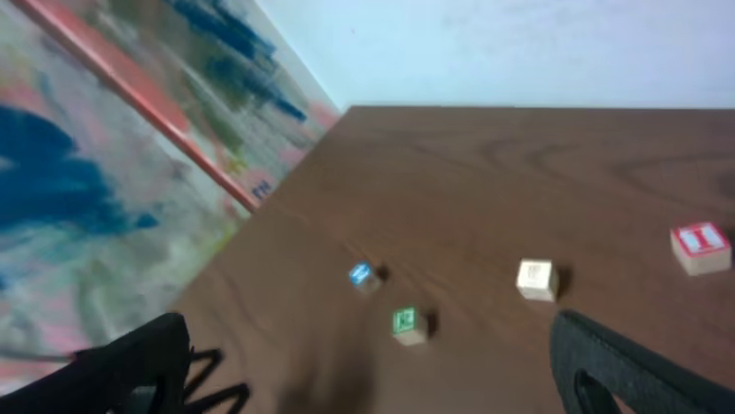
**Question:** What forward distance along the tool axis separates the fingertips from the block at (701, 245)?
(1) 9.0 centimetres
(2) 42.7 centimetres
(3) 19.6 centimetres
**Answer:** 3

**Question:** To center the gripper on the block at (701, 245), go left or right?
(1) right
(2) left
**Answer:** 1

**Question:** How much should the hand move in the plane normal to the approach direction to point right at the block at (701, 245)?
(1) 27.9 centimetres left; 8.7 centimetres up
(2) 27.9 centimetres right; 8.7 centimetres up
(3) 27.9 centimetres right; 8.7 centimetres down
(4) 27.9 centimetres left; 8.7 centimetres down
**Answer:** 3

